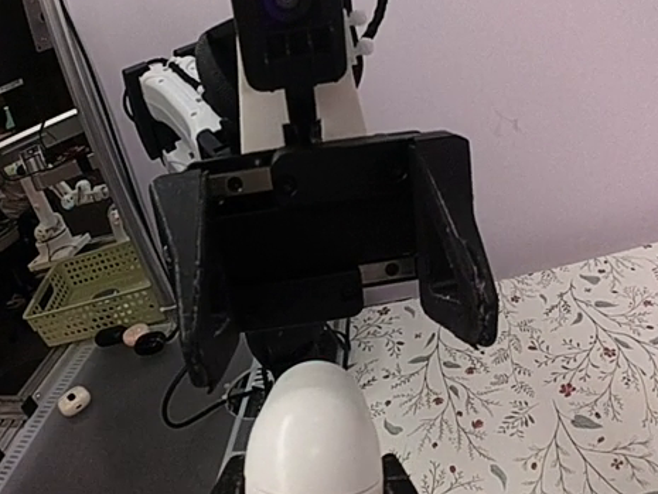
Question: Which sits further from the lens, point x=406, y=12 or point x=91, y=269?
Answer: point x=91, y=269

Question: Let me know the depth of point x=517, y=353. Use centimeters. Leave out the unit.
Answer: 53

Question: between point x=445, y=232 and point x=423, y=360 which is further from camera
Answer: point x=423, y=360

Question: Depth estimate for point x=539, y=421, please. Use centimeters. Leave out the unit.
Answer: 43

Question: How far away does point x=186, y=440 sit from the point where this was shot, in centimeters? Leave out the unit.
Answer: 54

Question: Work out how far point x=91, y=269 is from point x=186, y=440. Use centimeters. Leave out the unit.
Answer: 60

